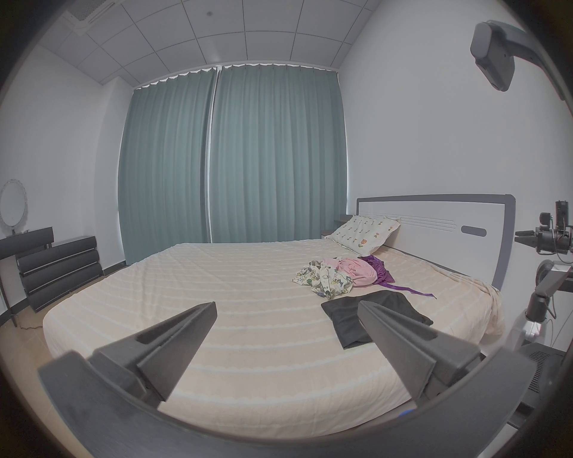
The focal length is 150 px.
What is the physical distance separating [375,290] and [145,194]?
2.640m

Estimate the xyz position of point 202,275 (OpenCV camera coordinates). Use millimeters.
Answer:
(-460, 257, 776)

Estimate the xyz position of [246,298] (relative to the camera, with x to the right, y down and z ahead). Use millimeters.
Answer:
(-160, 283, 591)

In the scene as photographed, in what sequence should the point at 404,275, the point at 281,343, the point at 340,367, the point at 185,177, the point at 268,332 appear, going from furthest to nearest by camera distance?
1. the point at 185,177
2. the point at 404,275
3. the point at 268,332
4. the point at 281,343
5. the point at 340,367

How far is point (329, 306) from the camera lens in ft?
1.648

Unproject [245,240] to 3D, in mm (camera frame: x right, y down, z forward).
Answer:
(-511, 137, 1909)

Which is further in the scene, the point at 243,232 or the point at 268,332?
the point at 243,232

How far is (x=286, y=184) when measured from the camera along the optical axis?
1868 mm

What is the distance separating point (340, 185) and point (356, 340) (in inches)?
75.70

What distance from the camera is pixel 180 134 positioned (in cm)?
159.2

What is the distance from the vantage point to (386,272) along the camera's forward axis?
70.4 centimetres

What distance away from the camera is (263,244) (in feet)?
4.945

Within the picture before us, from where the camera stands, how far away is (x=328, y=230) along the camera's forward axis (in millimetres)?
2045

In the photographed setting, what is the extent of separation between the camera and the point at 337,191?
198.4 centimetres

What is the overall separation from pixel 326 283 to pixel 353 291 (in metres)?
0.142

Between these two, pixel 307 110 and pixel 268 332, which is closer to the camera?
pixel 268 332

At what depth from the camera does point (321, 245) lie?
141.0 centimetres

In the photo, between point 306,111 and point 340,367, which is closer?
point 340,367

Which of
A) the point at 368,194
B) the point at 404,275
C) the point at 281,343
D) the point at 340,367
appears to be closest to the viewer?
the point at 340,367

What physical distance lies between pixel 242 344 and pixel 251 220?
5.294 feet

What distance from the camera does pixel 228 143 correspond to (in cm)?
170.5

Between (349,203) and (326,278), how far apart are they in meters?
1.531

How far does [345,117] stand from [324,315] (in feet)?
7.630
